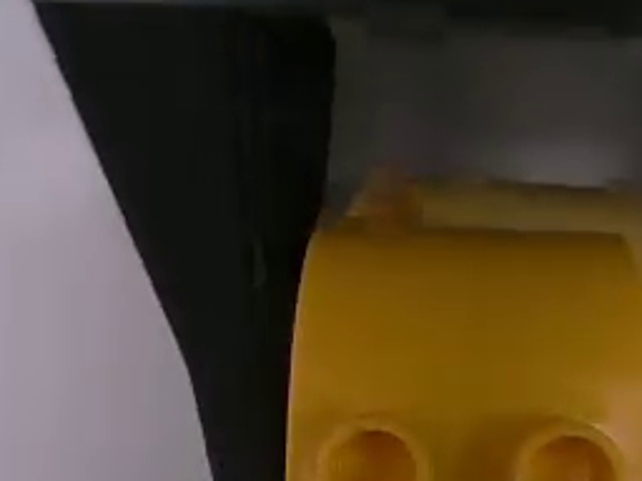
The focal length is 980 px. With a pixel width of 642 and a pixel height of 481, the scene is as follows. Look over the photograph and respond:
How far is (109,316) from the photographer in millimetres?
153

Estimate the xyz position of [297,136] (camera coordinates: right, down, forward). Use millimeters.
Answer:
(-3, -13, 122)

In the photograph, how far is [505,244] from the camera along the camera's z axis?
0.305 feet

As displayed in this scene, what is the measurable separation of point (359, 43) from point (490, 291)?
0.077 meters

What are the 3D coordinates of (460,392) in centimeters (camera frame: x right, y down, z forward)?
(1.2, 1.3, 8.5)

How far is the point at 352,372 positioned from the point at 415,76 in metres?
0.079

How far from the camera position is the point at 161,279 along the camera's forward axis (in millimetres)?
104

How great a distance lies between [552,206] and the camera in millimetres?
101

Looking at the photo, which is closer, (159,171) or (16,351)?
(159,171)

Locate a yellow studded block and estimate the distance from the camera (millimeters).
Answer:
(472, 479), 83 millimeters

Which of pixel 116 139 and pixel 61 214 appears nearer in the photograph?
pixel 116 139

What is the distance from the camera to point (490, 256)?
0.092 m

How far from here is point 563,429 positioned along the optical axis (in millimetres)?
80

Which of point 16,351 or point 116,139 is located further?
point 16,351

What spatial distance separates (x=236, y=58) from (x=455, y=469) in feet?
0.138

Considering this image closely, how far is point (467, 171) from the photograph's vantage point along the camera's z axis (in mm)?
151

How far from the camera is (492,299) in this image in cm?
8.8

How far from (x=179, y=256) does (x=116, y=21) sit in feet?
0.080
